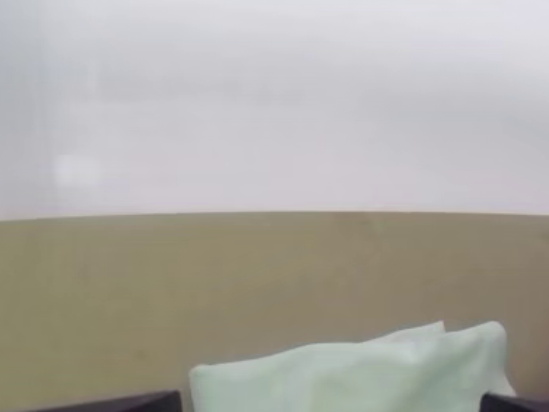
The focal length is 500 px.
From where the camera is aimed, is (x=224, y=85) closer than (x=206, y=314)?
No

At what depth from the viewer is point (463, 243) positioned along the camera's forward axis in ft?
1.909

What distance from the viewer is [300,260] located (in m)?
0.509

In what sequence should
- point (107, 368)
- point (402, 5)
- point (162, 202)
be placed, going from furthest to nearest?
point (162, 202)
point (402, 5)
point (107, 368)

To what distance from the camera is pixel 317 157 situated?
28.05 inches

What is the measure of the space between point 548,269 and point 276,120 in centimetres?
40.9

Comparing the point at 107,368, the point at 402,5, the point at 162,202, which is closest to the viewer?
the point at 107,368

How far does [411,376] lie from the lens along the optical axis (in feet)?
1.171

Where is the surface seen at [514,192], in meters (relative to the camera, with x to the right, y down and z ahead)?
(0.437, -0.035, 0.852)

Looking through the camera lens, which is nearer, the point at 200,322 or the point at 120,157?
the point at 200,322

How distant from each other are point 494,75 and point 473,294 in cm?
31.9

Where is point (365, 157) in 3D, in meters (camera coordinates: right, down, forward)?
(0.132, -0.073, 0.731)

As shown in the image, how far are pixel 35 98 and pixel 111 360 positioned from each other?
1.068 feet

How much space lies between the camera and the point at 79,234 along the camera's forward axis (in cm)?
47.0

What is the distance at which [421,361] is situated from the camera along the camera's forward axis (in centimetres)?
36.3

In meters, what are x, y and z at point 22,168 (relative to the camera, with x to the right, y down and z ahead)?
(-0.330, -0.058, 0.602)

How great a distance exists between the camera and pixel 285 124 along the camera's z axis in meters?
0.657

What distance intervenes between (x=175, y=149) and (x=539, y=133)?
569 mm

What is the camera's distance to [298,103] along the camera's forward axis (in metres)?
0.634

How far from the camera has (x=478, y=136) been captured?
2.398 feet

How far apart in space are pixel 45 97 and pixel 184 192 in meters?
0.248

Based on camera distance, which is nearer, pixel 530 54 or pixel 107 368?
pixel 107 368

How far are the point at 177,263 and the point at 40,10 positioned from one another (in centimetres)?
30.4
